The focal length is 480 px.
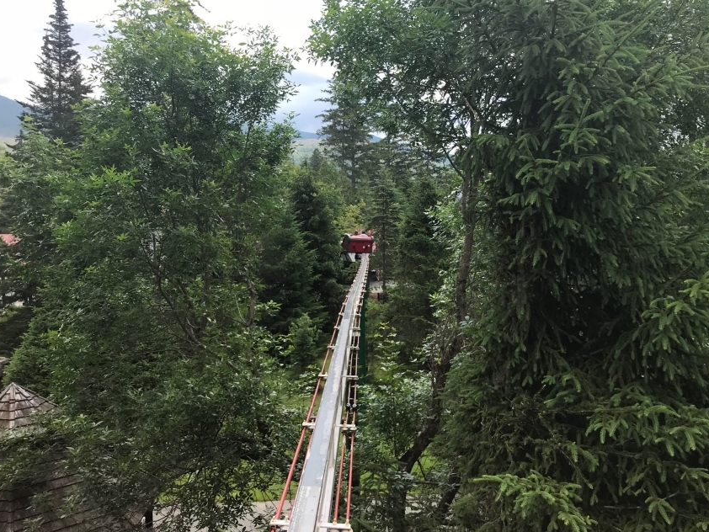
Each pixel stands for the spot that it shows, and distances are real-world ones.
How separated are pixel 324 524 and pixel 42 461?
5.55 m

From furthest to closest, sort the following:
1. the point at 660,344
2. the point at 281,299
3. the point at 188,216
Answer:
the point at 281,299 → the point at 188,216 → the point at 660,344

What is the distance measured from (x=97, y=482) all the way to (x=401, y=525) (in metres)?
3.76

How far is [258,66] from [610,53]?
4980mm

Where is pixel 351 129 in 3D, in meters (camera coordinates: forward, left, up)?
(34.90, 0.20, 10.04)

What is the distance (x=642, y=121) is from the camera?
3.68 meters

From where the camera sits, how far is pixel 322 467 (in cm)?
337

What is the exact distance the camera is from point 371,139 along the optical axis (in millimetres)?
38203

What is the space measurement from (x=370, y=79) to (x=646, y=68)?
288 cm

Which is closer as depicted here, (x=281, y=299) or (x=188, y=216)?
(x=188, y=216)

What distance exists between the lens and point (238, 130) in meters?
7.30

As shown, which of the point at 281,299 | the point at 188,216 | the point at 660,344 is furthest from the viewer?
the point at 281,299

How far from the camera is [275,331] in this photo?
18.6 meters

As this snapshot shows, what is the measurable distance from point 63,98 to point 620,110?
26.5 m

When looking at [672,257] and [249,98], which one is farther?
[249,98]

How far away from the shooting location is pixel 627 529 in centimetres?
346

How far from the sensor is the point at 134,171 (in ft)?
19.0

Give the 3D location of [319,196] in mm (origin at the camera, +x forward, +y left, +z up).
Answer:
(20316, 1475, 2957)

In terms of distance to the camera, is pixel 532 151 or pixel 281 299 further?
pixel 281 299

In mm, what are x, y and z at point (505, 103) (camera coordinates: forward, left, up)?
(4470, -1433, 1545)

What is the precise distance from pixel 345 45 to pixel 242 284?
12.3 ft

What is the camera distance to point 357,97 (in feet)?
19.1

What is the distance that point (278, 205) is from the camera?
7837 mm
